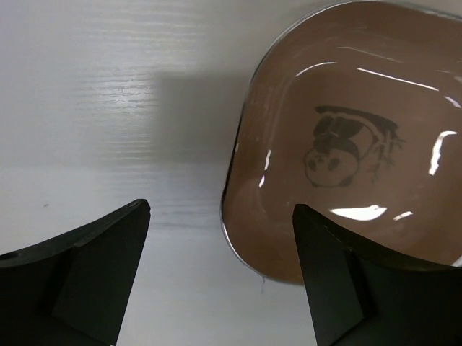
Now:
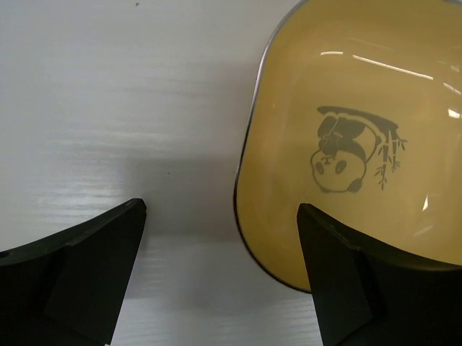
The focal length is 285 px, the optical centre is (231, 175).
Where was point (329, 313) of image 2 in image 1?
on the gripper
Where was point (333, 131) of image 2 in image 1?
moved
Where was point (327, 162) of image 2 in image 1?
moved
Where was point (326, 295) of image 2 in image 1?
on the gripper
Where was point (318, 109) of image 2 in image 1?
moved
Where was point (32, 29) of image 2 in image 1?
out of view
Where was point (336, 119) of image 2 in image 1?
moved
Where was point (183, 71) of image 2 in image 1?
out of view
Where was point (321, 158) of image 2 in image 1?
moved
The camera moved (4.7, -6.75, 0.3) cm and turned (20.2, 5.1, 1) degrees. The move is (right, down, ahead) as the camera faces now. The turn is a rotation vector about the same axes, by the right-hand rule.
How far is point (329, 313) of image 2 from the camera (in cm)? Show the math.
In image 1: it moves with the camera, so can't triangulate
Estimated depth: about 10.0 cm
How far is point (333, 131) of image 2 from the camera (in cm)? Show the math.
In image 1: it moved, so can't triangulate
Estimated depth: about 16.1 cm
